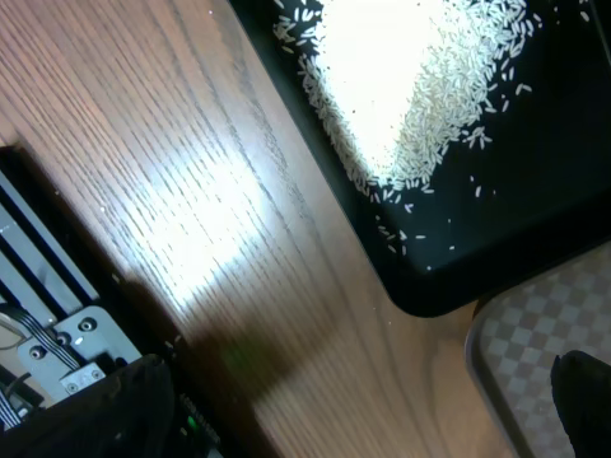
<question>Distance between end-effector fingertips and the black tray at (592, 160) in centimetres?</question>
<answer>23 centimetres.</answer>
